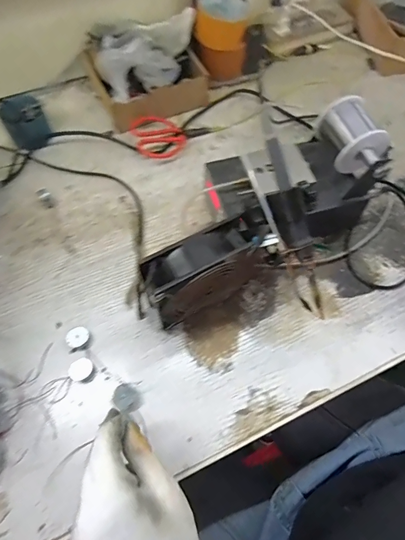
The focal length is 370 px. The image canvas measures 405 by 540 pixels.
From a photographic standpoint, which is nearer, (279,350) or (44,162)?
(279,350)

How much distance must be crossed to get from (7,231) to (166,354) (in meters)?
0.275

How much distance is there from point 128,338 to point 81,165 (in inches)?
10.90

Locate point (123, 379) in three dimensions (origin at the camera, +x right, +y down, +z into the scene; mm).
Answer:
(-89, 124, 417)

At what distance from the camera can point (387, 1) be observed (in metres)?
0.683

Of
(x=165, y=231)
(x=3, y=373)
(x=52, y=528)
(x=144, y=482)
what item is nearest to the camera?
(x=144, y=482)

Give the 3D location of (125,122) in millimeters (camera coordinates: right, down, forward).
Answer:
(-123, -234, 587)

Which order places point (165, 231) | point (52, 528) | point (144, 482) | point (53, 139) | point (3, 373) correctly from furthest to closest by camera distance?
point (53, 139) > point (165, 231) > point (3, 373) > point (52, 528) > point (144, 482)

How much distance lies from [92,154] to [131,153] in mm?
59

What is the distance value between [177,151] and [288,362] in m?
0.350

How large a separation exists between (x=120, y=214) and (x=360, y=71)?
1.691 ft

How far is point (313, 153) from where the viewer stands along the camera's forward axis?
0.478m

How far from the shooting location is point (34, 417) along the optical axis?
1.293ft

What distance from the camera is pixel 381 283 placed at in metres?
0.475

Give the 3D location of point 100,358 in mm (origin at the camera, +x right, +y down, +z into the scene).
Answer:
(-119, 103, 429)

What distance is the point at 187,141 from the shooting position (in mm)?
577

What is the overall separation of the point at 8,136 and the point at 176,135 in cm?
25.8

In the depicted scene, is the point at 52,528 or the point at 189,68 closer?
the point at 52,528

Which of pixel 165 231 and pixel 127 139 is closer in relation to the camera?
pixel 165 231

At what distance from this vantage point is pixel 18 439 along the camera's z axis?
38.2 centimetres

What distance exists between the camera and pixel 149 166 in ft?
1.826

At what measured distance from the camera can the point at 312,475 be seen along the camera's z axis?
486mm

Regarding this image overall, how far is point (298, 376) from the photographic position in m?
0.423
